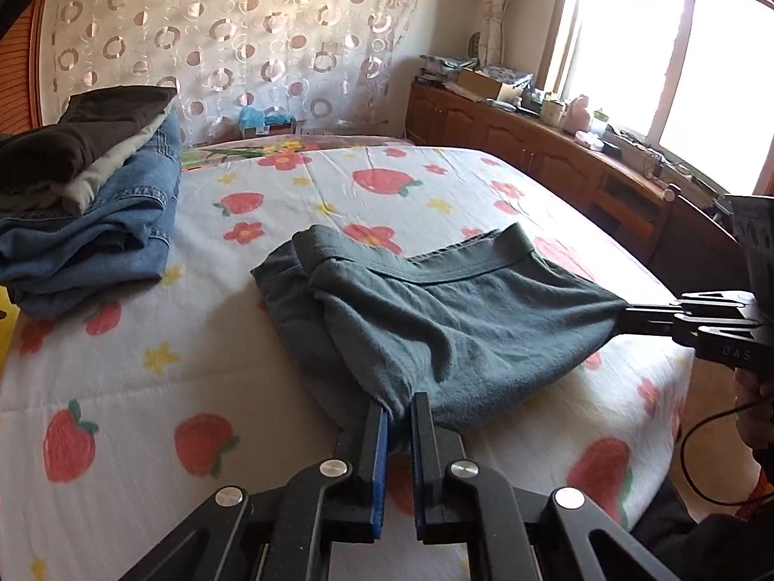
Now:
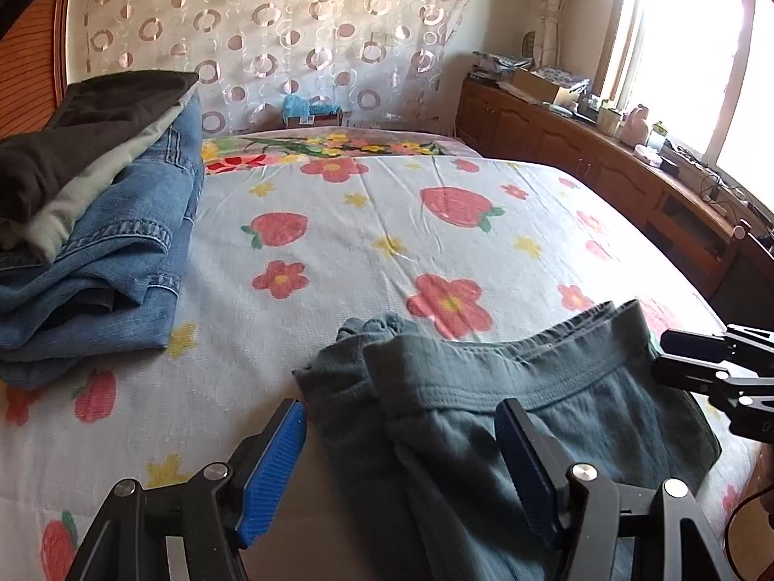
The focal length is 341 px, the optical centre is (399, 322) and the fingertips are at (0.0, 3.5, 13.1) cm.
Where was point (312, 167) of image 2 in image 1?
[267, 161]
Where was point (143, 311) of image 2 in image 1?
[146, 252]
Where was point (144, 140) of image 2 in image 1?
[142, 137]
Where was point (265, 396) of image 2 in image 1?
[234, 299]
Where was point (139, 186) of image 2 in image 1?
[144, 166]
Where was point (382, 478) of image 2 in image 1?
[307, 319]
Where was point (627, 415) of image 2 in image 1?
[511, 299]
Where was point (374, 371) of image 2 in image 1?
[300, 255]
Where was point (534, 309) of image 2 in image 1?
[437, 243]
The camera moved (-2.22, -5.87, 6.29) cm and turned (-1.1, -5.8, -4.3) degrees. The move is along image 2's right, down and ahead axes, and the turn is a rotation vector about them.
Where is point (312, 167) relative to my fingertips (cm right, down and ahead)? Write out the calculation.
In image 1: (267, 161)
Lens distortion: too large to triangulate
Depth ≈ 30.3 cm
Right of the camera ≈ -8.6 cm
Down from the camera ≈ -15.2 cm
From the fingertips = (right, down, depth) - fingertips = (-8.6, -15.2, 30.3) - (0.0, 3.5, 13.1) = (-8.6, -18.7, 17.2) cm
Would closing now pinch that exact spot? no
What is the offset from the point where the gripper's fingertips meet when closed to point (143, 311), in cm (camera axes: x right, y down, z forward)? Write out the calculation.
In image 1: (146, 252)
Lens distortion: too large to triangulate
Depth ≈ 13.8 cm
Right of the camera ≈ -13.1 cm
Down from the camera ≈ -0.5 cm
From the fingertips = (right, down, depth) - fingertips = (-13.1, -0.5, 13.8) - (0.0, 3.5, 13.1) = (-13.1, -4.0, 0.7) cm
Would closing now pinch that exact spot? no
